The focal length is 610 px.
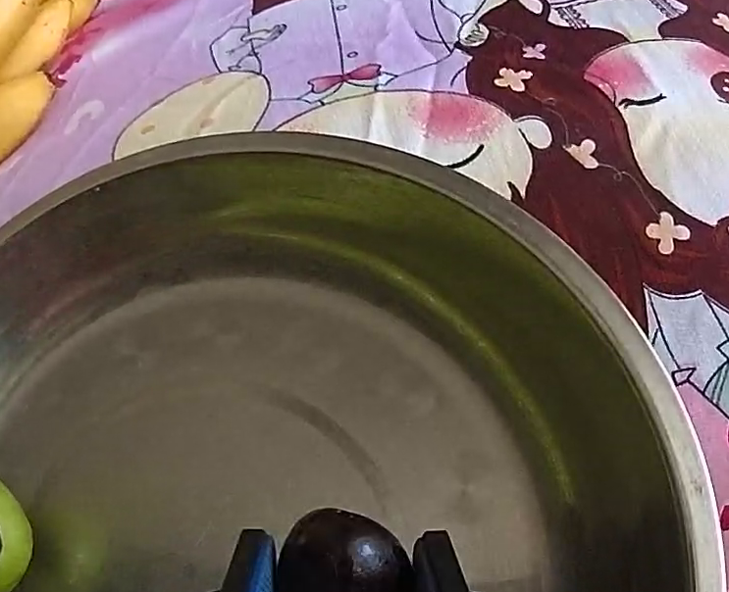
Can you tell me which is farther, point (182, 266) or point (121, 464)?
point (182, 266)

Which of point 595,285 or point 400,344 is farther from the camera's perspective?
point 400,344

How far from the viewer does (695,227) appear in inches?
6.22

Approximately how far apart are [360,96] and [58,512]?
0.166m

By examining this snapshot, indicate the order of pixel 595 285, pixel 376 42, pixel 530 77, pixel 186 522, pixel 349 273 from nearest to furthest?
pixel 595 285 < pixel 186 522 < pixel 349 273 < pixel 530 77 < pixel 376 42

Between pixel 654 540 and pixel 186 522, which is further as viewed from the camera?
pixel 186 522

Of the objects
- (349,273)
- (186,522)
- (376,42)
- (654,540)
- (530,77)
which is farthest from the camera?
(376,42)

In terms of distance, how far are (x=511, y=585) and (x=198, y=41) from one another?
252 mm

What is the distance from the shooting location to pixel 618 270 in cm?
15.5

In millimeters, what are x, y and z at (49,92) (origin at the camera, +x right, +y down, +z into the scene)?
(-148, -104, 252)

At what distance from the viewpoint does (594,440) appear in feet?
0.392

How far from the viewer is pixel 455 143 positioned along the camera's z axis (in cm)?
18.4

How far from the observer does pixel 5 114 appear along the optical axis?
237 millimetres

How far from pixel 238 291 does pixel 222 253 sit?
13 millimetres

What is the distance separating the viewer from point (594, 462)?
0.119 m

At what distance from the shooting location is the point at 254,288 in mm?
172

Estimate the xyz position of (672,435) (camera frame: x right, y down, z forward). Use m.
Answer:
(0.060, 0.025, 0.103)

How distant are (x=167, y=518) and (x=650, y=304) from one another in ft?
0.462

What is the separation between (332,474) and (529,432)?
0.162ft

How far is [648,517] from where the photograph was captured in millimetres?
104

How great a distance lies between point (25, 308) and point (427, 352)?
0.408 ft

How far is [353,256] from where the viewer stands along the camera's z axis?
0.533 ft

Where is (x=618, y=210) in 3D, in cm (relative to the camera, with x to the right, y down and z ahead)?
(7.4, -2.7, 16.5)
